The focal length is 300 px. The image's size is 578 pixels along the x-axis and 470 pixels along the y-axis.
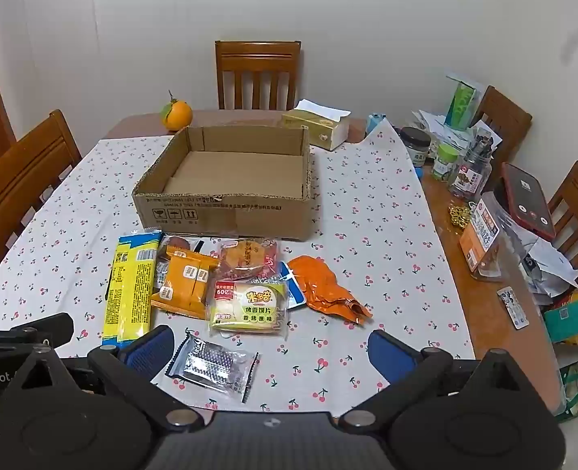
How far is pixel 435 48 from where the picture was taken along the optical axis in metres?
1.131

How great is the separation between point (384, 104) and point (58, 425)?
1.611m

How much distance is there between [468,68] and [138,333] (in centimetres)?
169.9

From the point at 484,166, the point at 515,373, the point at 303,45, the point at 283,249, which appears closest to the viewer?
the point at 515,373

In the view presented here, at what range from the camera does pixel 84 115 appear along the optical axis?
138.8cm

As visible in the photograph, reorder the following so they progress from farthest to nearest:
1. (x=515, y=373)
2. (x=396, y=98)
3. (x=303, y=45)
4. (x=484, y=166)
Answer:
(x=396, y=98)
(x=303, y=45)
(x=484, y=166)
(x=515, y=373)

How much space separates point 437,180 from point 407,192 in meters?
0.126

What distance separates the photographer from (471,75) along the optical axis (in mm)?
1185

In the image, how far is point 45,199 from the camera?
56.6 cm

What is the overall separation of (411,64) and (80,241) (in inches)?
58.96

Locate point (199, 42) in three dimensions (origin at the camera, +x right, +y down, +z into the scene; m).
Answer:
(-0.404, -0.928, 1.175)

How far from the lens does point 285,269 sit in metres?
0.393

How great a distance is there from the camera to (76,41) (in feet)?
3.456

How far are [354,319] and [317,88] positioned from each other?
1.299 metres

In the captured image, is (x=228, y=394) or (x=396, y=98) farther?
(x=396, y=98)

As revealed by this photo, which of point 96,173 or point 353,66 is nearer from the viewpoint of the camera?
point 96,173

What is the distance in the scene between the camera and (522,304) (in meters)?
0.382

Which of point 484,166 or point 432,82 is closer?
point 484,166

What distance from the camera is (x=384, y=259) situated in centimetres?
43.1

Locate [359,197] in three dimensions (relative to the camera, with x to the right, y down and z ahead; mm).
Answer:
(127, -68, 534)

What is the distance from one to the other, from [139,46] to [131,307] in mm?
1439

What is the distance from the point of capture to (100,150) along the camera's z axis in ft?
2.083

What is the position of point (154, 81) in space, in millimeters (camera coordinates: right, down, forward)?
(-675, -807, 1301)
